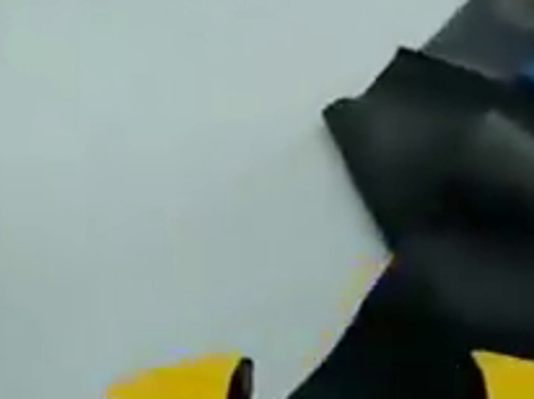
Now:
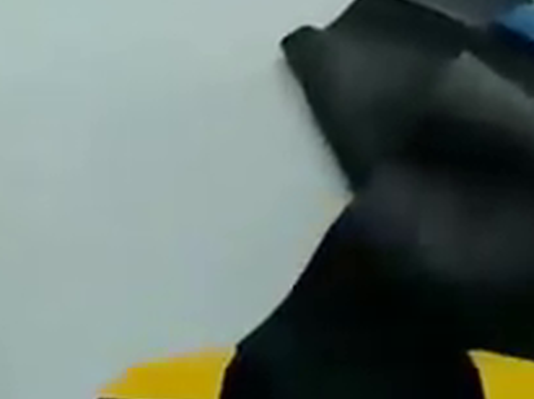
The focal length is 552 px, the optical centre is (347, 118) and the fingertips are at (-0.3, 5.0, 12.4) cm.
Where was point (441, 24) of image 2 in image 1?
[470, 82]
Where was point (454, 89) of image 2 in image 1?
[482, 149]
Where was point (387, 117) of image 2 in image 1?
[422, 182]
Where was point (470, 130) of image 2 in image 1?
[495, 186]
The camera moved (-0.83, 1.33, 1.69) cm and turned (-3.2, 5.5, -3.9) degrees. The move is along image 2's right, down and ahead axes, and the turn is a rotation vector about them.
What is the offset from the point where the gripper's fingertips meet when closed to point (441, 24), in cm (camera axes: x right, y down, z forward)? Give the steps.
Same point in image 1: (470, 82)
Lens distortion: small
With the camera's turn undone = (470, 82) rotated by (3.2, -5.5, 3.9) degrees = (419, 58)
Shift in y = 58 - 24 = 34 px
Pixels from centre = 58 - 118 = -60 px
Depth = (focal length * move down - pixels from centre * move ahead) / shift = (552 * 1.33 - (-60) * 1.69) / 34 = (734.16 - (-101.4)) / 34 = 835.56 / 34 = 24.6 cm
Right of the camera ≈ 4.3 cm
Down from the camera ≈ -4.3 cm
Offset = (right, down, depth) - fingertips = (4.3, -4.3, 24.6) - (-0.3, 5.0, 12.4) = (4.6, -9.3, 12.2) cm
Between the fingers? no
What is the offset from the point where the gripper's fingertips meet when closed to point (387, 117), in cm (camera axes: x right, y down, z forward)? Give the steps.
Same point in image 1: (422, 182)
Lens distortion: small
With the camera's turn undone = (422, 182) rotated by (3.2, -5.5, 3.9) degrees = (365, 154)
Shift in y = 154 - 117 = 37 px
Pixels from centre = 154 - 118 = 36 px
Depth = (focal length * move down - pixels from centre * move ahead) / shift = (552 * 1.33 - 36 * 1.69) / 37 = (734.16 - 60.84) / 37 = 673.32 / 37 = 18.2 cm
Right of the camera = (x - centre x) * depth / focal length = (387 - 347) * 18.2 / 552 = 1.3 cm
Down from the camera = (y - centre y) * depth / focal length = (117 - 118) * 18.2 / 552 = 0.0 cm
Offset = (right, down, depth) - fingertips = (1.3, 0.0, 18.2) - (-0.3, 5.0, 12.4) = (1.6, -5.0, 5.8) cm
Between the fingers? no
